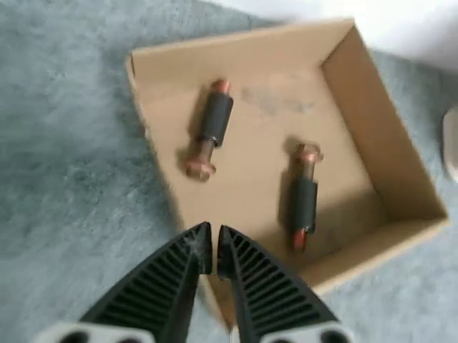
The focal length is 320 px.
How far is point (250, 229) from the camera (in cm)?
21.3
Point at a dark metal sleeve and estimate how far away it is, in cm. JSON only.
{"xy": [218, 107], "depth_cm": 21.1}
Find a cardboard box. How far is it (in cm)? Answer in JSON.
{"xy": [305, 81], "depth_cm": 25.4}
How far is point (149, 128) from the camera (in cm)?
16.5
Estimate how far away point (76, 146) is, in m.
0.20
